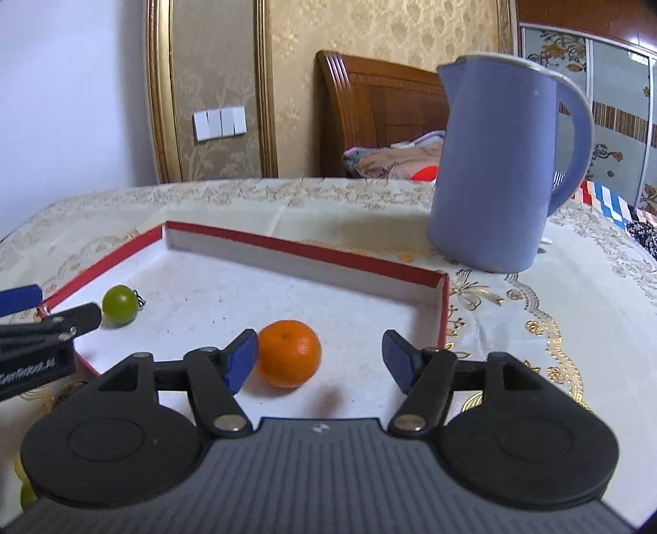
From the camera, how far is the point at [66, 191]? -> around 69.0 centimetres
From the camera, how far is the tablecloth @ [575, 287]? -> around 26.0 centimetres
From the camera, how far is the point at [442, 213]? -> around 32.8 centimetres
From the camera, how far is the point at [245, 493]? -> around 3.8 centimetres
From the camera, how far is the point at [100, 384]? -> around 6.2 centimetres
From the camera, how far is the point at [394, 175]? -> around 93.6 centimetres
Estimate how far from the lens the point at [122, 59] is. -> around 63.6 centimetres
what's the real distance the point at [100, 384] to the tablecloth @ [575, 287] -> around 40.5 centimetres
